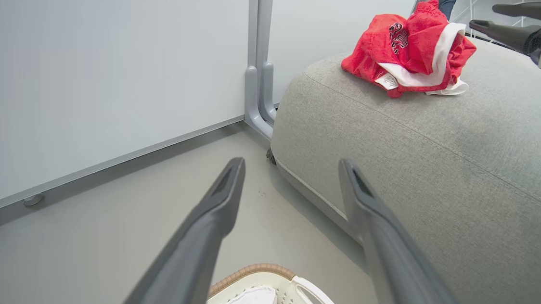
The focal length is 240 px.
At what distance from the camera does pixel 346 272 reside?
499mm

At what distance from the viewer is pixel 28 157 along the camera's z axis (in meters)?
0.480

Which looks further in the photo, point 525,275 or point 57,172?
point 57,172

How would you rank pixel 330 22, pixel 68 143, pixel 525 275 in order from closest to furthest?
pixel 525 275 → pixel 68 143 → pixel 330 22

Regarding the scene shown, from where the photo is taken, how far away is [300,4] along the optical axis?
736mm

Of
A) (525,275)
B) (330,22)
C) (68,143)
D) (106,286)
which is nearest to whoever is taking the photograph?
(525,275)

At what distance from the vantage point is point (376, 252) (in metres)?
0.072

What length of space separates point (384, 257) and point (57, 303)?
59.8 cm

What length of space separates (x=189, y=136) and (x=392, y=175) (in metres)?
0.566

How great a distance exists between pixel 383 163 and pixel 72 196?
0.721 m

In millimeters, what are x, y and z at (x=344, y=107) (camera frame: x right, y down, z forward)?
(134, -79, 419)

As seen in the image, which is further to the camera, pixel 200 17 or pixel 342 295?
pixel 200 17

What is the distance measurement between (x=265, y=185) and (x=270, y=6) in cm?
50.5

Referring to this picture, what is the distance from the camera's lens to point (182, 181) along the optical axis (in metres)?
0.667

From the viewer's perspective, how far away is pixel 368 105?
0.399 meters

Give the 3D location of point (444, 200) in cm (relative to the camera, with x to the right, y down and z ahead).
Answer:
(25.6, 7.1, 31.9)

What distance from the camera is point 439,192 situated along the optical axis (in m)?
0.323

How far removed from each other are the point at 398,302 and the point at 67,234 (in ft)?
2.237

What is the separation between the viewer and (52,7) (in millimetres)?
406

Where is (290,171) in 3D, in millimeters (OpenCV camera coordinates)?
(49, 45, 556)

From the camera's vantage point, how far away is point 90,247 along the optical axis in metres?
0.499

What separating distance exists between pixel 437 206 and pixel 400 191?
0.181ft
